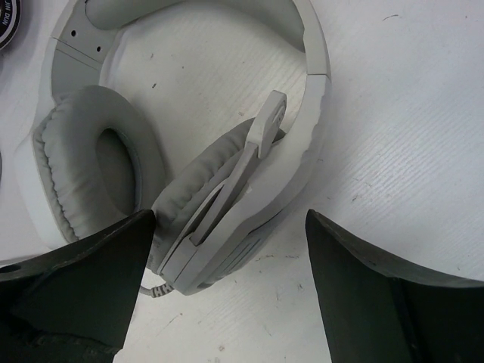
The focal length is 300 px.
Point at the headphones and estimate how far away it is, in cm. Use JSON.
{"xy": [215, 212], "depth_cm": 13.3}
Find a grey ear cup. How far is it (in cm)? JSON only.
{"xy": [100, 162], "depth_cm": 16.8}
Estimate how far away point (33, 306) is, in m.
0.06
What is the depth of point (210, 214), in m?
0.13
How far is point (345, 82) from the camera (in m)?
0.20
